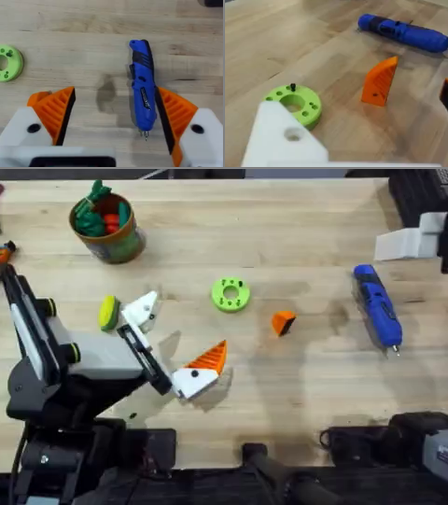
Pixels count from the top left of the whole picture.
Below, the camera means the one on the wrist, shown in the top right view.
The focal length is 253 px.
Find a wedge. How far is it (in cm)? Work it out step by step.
Position in the image: (379, 82)
Edges: (366, 75), (391, 82)
Span in pixels = sqrt((391 - 366)^2 + (82 - 75)^2) = 26 px
True span: about 3.9 cm
Distance from the camera = focal length * true span / span in pixels = 253 * 3.9 / 26 = 37.9 cm
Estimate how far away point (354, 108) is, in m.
0.41
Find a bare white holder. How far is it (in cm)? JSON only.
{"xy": [283, 148], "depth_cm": 10.2}
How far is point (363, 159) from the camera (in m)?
0.33
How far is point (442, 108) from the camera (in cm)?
42.3
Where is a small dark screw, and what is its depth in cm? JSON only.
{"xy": [292, 87], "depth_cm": 39.1}
